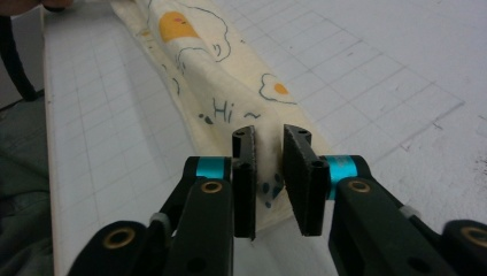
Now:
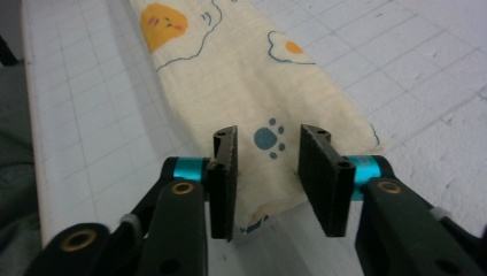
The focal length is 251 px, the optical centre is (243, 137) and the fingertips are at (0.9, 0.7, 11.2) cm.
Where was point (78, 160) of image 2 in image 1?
[88, 188]
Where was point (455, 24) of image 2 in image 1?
[414, 61]
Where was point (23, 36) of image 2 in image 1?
[45, 78]
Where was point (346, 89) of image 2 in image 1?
[319, 120]
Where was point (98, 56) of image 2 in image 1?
[107, 95]
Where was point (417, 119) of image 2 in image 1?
[380, 146]
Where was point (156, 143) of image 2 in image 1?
[157, 170]
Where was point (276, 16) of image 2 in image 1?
[262, 57]
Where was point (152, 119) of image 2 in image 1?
[152, 149]
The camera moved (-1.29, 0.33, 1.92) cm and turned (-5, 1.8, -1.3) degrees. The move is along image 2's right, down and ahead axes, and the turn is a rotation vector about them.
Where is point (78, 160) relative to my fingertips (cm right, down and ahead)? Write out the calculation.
Match in image 1: (88, 188)
Lens distortion: small
With the camera's turn undone = (88, 188) rotated by (5, -1.8, 1.3) degrees = (78, 163)
Shift in y = 163 - 160 = 3 px, too small to triangulate
Depth by eye ~ 14.1 cm
Right of the camera = (x - centre x) * depth / focal length = (78 - 243) * 14.1 / 251 = -9.3 cm
Down from the camera = (y - centre y) * depth / focal length = (160 - 137) * 14.1 / 251 = 1.3 cm
Offset = (right, down, depth) - fingertips = (-9.3, 1.3, 14.1) - (0.9, 0.7, 11.2) = (-10.2, 0.6, 2.9) cm
If I closed now, would that point be between the fingertips? no
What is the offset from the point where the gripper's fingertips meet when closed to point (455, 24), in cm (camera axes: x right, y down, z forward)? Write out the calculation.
Match in image 1: (414, 61)
Lens distortion: small
With the camera's turn undone = (414, 61) rotated by (5, -1.8, 1.3) degrees = (409, 42)
Shift in x = 409 - 455 = -46 px
Pixels from centre = 409 - 243 = 166 px
Depth = (focal length * move right - pixels from centre * move ahead) / shift = (251 * (-1.29) - 166 * 1.92) / (-46) = (-323.79 - 318.72) / (-46) = -642.51 / (-46) = 14.0 cm
Right of the camera ~ 12.0 cm
Down from the camera ~ -6.4 cm
Offset = (right, down, depth) - fingertips = (12.0, -6.4, 14.0) - (0.9, 0.7, 11.2) = (11.1, -7.1, 2.8) cm
If I closed now, would that point be between the fingertips? no
